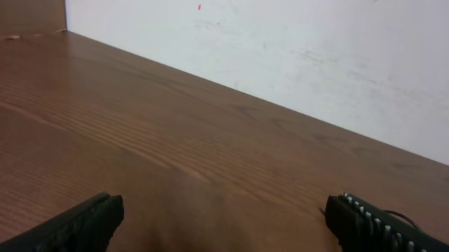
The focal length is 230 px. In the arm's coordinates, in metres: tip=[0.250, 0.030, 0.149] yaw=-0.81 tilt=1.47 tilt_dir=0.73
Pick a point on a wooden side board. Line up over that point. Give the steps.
Wooden side board: pixel (225, 166)
Going straight down, the gripper lands: below the picture
Gap right in the picture ≈ 0.048 m
Gap up in the picture ≈ 0.207 m
Picture right, in the arm's axes = (cos(yaw), sin(yaw)) = (cos(-0.81), sin(-0.81)) = (0.689, -0.724)
Picture up, in the arm's axes = (-sin(yaw), cos(yaw)) = (0.724, 0.689)
Move = gap right × picture right + gap up × picture up = 0.048 × (0.689, -0.724) + 0.207 × (0.724, 0.689) = (0.183, 0.108) m
Goal = tip + move = (0.250, 0.030) + (0.183, 0.108) = (0.433, 0.138) m
Distance to move = √(0.183² + 0.108²) = 0.212 m
Lined up already (within 0.02 m)? 0.212 ≥ 0.02, so no
